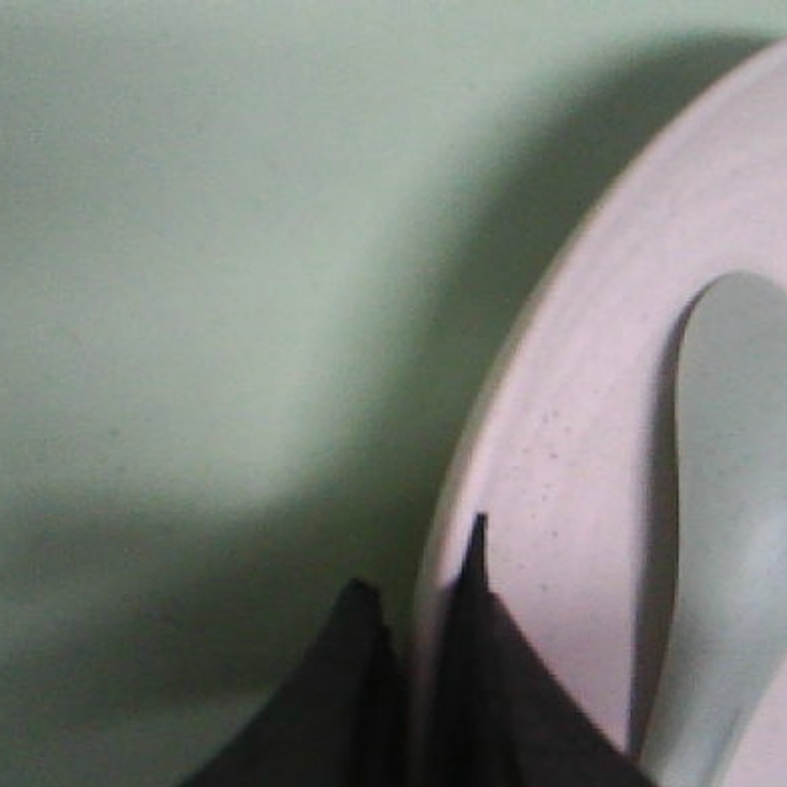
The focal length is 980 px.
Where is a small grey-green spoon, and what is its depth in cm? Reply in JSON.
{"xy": [765, 440], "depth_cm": 16.2}
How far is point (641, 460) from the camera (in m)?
0.162
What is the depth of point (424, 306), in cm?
14.8
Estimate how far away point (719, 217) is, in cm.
16.7
